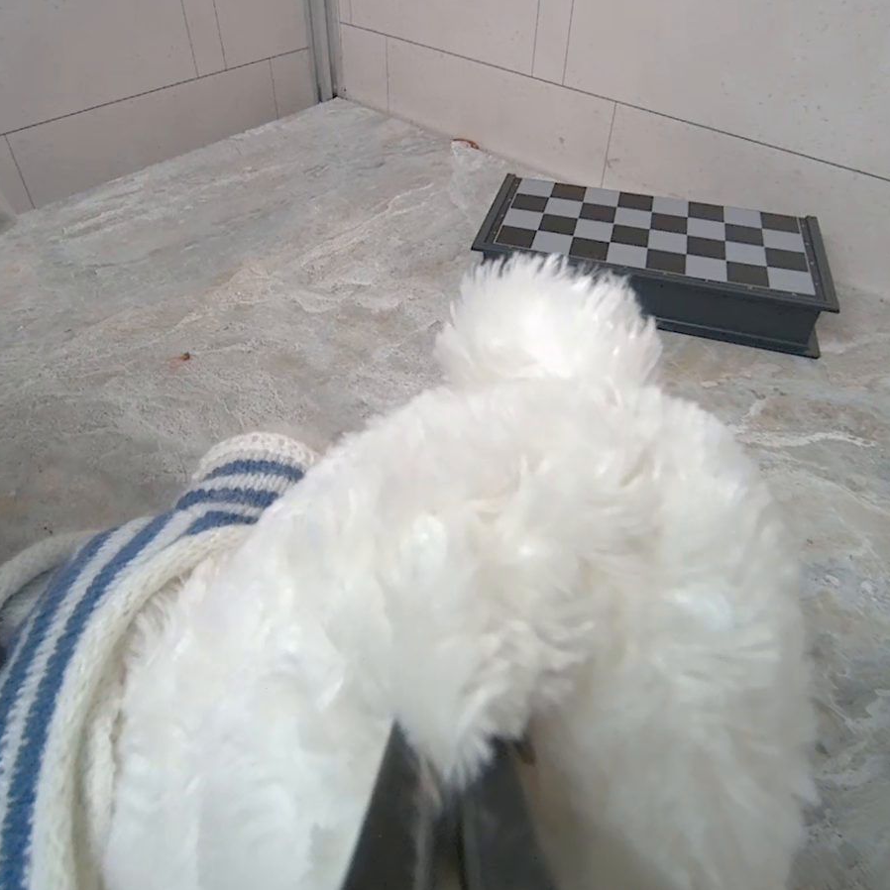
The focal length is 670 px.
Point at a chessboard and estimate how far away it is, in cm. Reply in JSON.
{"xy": [726, 272], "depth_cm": 47.1}
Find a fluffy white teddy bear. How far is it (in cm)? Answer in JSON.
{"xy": [521, 565], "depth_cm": 9.2}
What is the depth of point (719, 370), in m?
0.450
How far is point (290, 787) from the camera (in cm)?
9.7
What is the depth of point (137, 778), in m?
0.116
